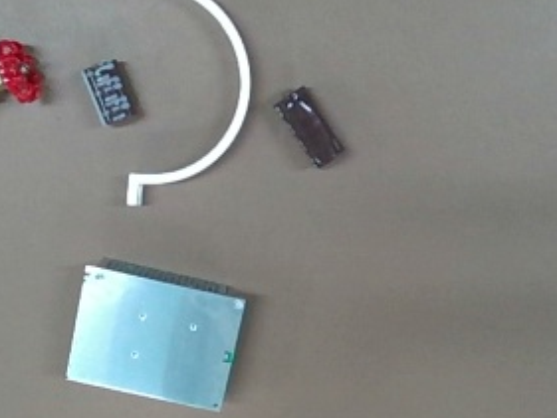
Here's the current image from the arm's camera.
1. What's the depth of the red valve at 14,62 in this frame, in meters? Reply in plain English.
Relative to the camera, the red valve at 14,62 sits at a depth of 0.582 m.
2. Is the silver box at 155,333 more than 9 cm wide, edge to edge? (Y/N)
Y
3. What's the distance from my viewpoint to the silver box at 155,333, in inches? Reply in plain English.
Seen from the camera, the silver box at 155,333 lies at a depth of 24.4 in.
